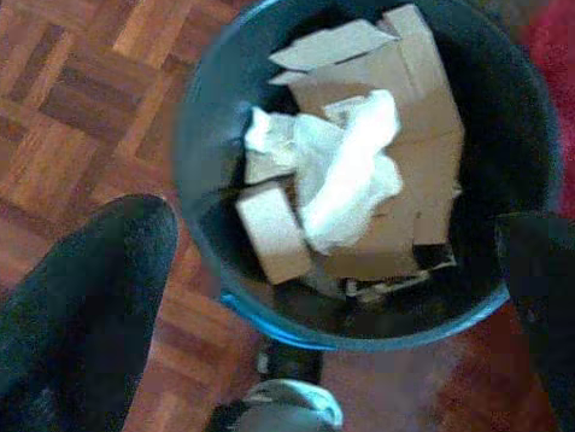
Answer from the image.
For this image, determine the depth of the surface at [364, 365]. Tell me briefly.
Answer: The surface at [364, 365] sits 0.62 meters from the camera.
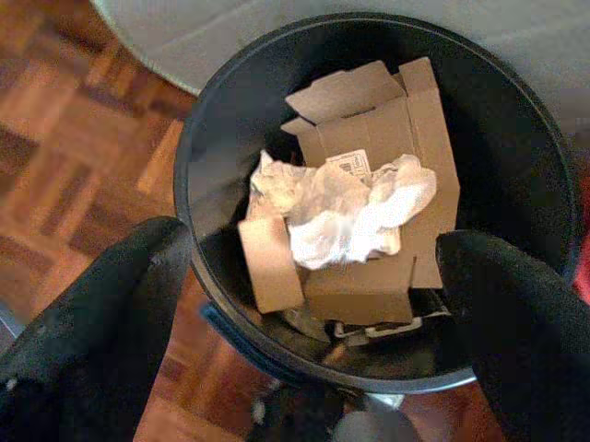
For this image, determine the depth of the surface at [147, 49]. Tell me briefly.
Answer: The surface at [147, 49] sits 0.54 meters from the camera.
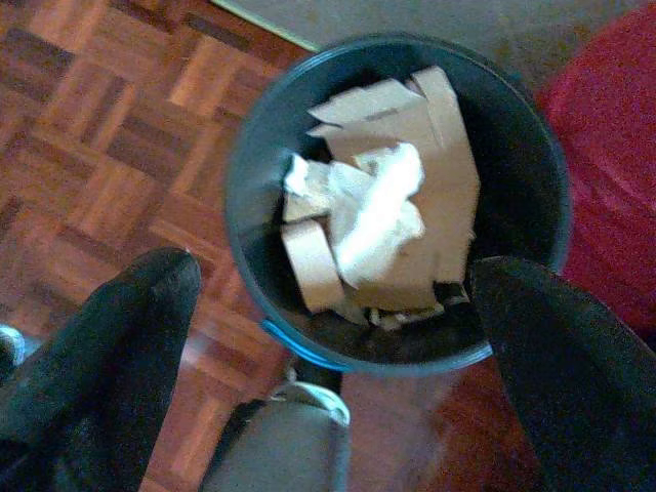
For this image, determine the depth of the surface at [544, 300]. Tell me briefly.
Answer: The surface at [544, 300] sits 0.07 meters from the camera.
